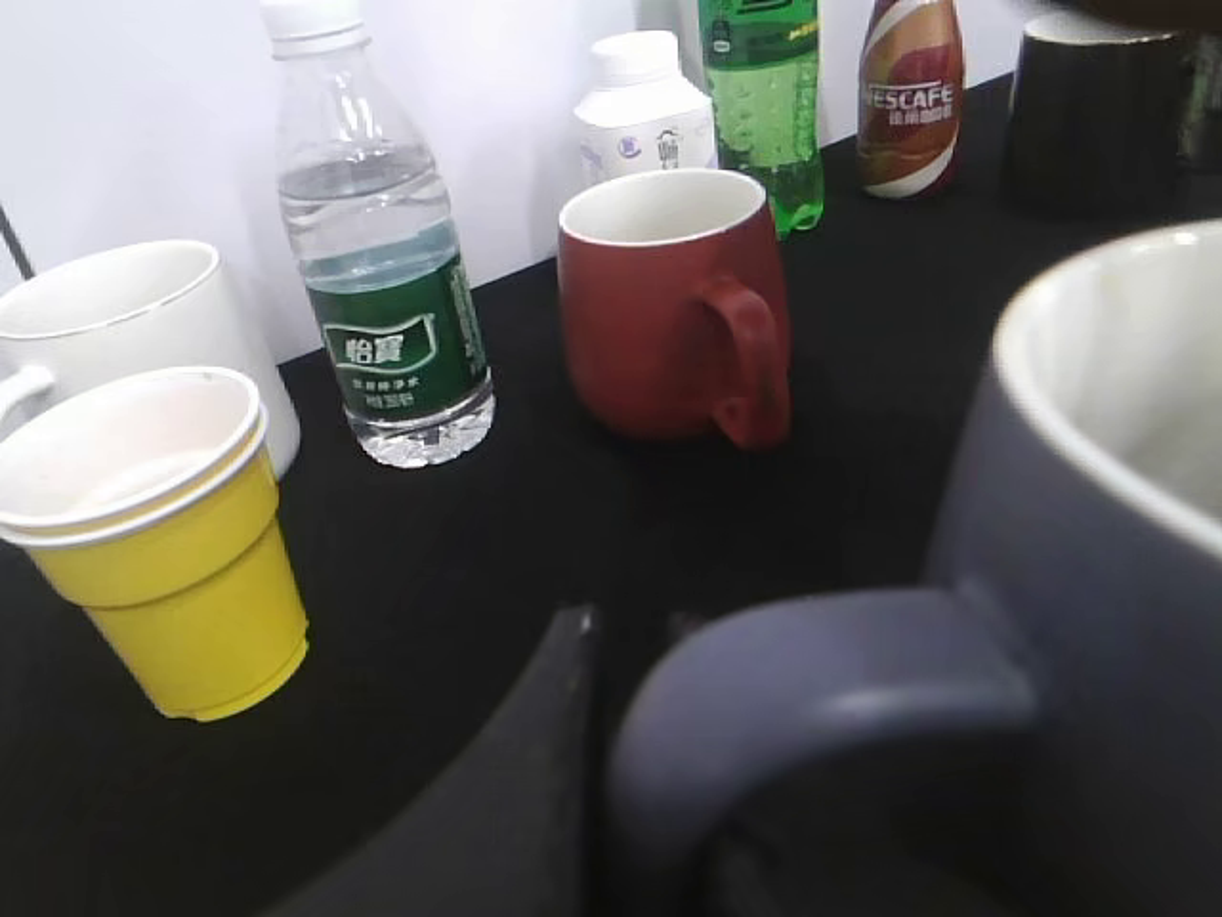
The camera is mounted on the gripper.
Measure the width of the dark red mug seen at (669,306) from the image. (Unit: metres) 0.083
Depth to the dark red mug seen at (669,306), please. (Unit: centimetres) 32.2
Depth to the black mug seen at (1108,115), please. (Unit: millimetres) 448
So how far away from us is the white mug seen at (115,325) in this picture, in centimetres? 31.3
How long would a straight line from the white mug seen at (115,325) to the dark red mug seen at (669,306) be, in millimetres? 184
